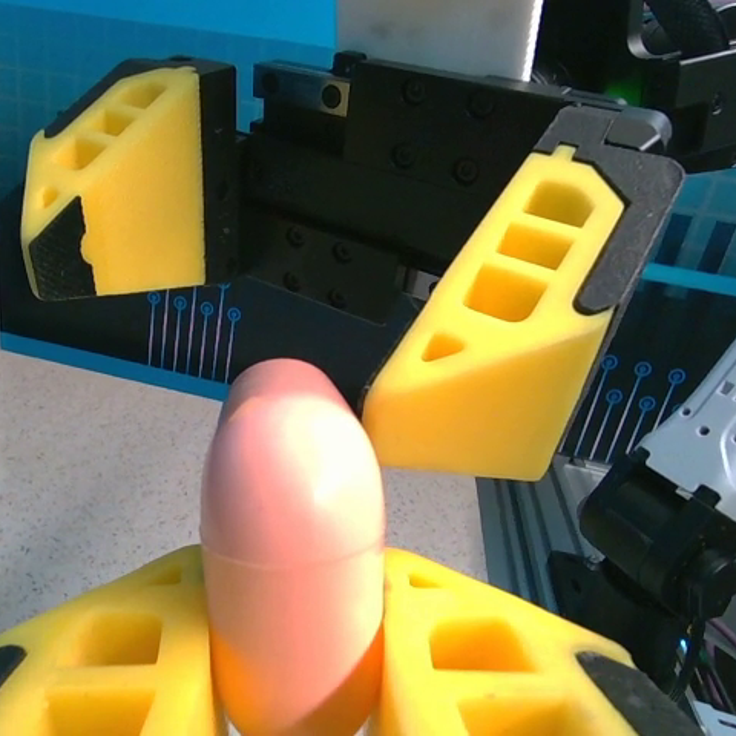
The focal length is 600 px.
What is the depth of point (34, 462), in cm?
56.1
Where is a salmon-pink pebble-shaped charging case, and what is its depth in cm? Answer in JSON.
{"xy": [293, 537], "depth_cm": 6.0}
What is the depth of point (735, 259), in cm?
61.3
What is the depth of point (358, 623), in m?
0.063
